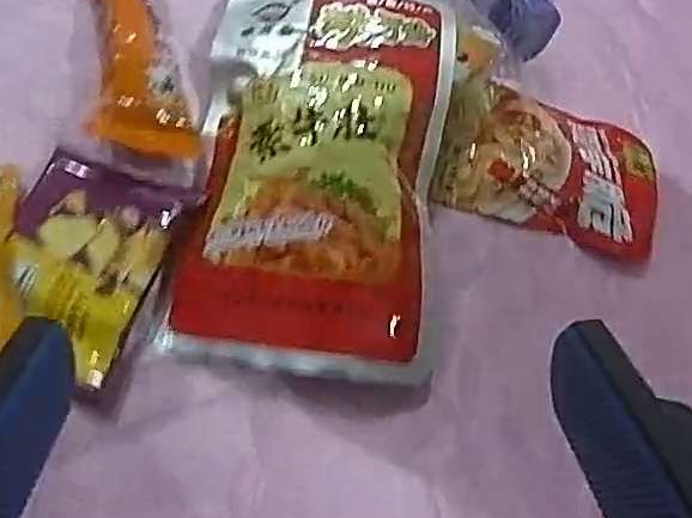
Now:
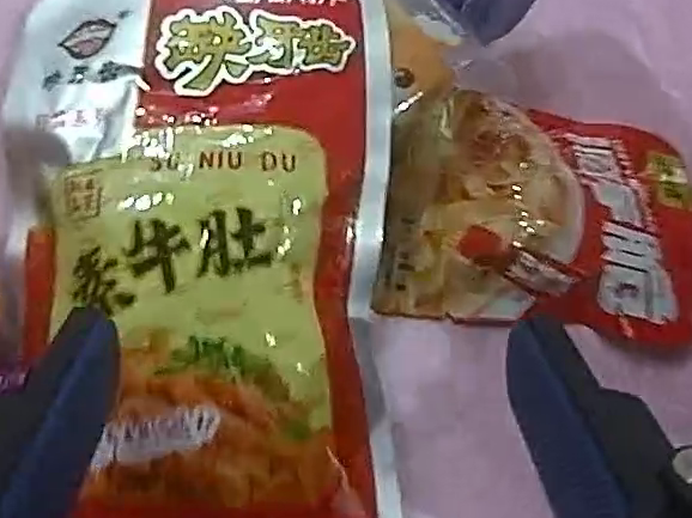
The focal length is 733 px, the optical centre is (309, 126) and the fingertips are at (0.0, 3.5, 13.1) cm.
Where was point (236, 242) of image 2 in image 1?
[357, 123]
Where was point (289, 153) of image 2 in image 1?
[391, 83]
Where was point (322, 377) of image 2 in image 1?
[397, 211]
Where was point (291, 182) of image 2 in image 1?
[392, 98]
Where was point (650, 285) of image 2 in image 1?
[614, 216]
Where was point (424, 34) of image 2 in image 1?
[478, 36]
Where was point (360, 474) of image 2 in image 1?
[413, 280]
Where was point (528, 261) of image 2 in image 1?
[532, 185]
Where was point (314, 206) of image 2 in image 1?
[403, 115]
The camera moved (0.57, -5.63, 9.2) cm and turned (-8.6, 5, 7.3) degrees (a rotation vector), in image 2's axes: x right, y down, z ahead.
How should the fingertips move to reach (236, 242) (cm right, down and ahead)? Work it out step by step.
In image 1: (357, 123)
Lens distortion: small
Corrected for the turn = (357, 123) rotated by (8.6, -5, -7.3) degrees = (285, 10)
Shift in y = 10 − 242 = -232 px
Pixels from centre = 10 − 126 = -116 px
Depth = (focal length × move down − pixels from centre × move ahead) / shift = (733 × (-5.63) − (-116) × 9.2) / (-232) = (-4126.79 − (-1067.2)) / (-232) = -3059.59 / (-232) = 13.2 cm
Right of the camera = (x − centre x) × depth / focal length = (236 − 309) × 13.2 / 733 = -1.3 cm
Down from the camera = (y − centre y) × depth / focal length = (242 − 126) × 13.2 / 733 = 2.1 cm
From the fingertips = (right, down, depth) − fingertips = (-1.3, 2.1, 13.2) − (0.0, 3.5, 13.1) = (-1.3, -1.4, 0.1) cm
Between the fingers? maybe
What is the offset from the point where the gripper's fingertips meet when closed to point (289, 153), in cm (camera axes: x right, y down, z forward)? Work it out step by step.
In image 1: (391, 83)
Lens distortion: small
Corrected for the turn = (391, 83) rotated by (8.6, -5, -7.3) degrees = (315, -35)
Shift in y = -35 − 153 = -188 px
Pixels from centre = -35 − 126 = -161 px
Depth = (focal length × move down − pixels from centre × move ahead) / shift = (733 × (-5.63) − (-161) × 9.2) / (-188) = (-4126.79 − (-1481.2)) / (-188) = -2645.59 / (-188) = 14.1 cm
Right of the camera = (x − centre x) × depth / focal length = (289 − 309) × 14.1 / 733 = -0.4 cm
Down from the camera = (y − centre y) × depth / focal length = (153 − 126) × 14.1 / 733 = 0.5 cm
From the fingertips = (right, down, depth) − fingertips = (-0.4, 0.5, 14.1) − (0.0, 3.5, 13.1) = (-0.4, -3.0, 1.0) cm
Between the fingers? no
